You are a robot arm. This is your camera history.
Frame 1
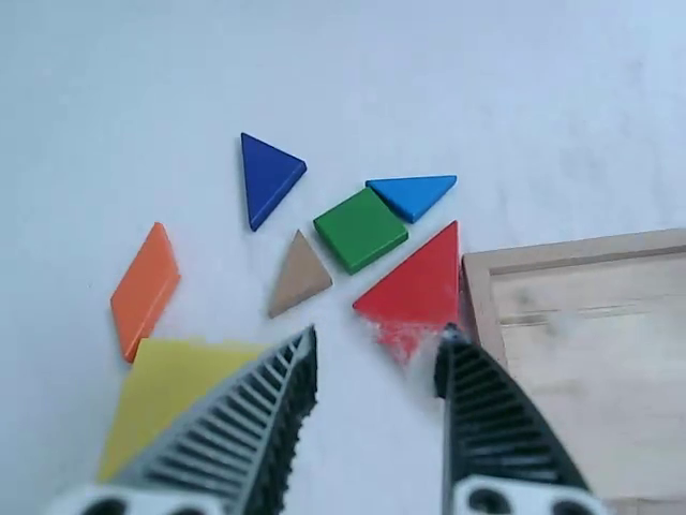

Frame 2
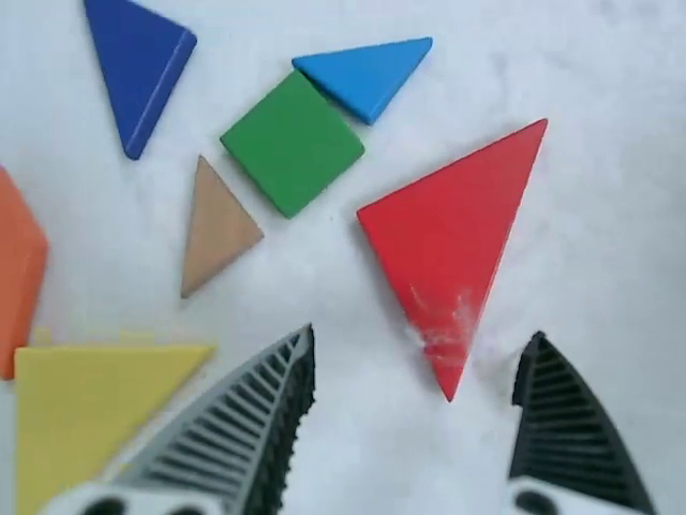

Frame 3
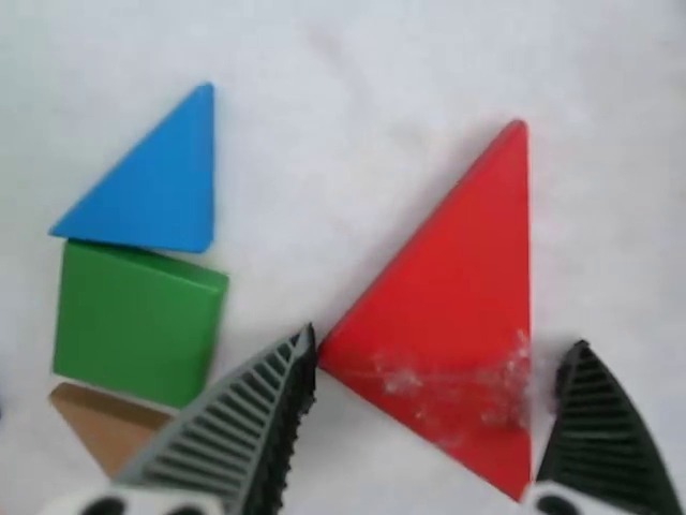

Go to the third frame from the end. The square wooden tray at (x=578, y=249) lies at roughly 22 cm from the camera.
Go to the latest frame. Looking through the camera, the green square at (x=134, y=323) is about 11 cm away.
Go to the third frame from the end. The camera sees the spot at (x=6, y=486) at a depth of 22 cm.
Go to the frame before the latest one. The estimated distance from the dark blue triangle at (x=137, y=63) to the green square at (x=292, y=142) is 6 cm.
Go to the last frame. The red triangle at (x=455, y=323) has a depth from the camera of 11 cm.
